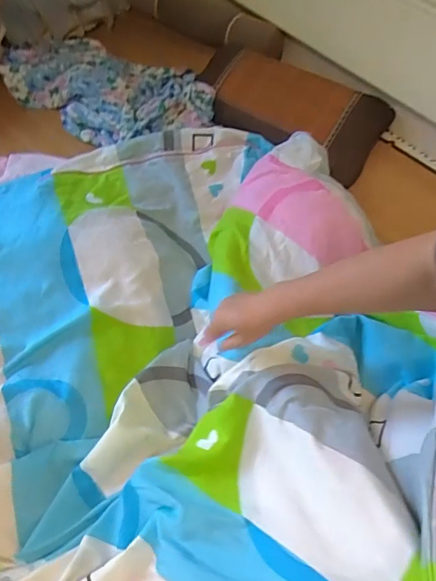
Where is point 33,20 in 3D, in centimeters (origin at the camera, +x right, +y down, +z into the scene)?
(-51.7, -75.6, 124.4)

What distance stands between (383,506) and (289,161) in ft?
2.297

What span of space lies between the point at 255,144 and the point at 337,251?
341 mm

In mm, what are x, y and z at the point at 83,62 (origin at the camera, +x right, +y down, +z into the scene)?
(-362, -615, 1192)

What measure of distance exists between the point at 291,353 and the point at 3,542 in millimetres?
509

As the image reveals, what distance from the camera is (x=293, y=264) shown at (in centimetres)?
82.1

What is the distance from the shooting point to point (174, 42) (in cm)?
140.6

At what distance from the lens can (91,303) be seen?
29.13 inches

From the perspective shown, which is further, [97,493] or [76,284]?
[76,284]

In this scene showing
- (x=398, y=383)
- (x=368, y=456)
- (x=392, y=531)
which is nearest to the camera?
(x=392, y=531)

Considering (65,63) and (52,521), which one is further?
(65,63)

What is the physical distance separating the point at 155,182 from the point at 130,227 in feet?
0.517

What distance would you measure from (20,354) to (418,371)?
2.273 feet

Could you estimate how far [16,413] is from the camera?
0.648 meters

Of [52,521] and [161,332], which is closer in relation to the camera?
[52,521]

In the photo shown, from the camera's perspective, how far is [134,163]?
3.257 ft

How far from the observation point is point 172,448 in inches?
27.13

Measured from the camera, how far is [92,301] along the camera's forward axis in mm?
742

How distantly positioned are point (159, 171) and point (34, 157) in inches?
13.28

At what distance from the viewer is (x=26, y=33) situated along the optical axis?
1257 mm

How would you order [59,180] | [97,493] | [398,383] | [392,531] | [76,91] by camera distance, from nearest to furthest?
1. [392,531]
2. [97,493]
3. [398,383]
4. [59,180]
5. [76,91]

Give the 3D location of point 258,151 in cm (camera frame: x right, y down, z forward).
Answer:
(9.5, -32.3, 102.5)

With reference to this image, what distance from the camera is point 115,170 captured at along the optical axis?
0.978 meters
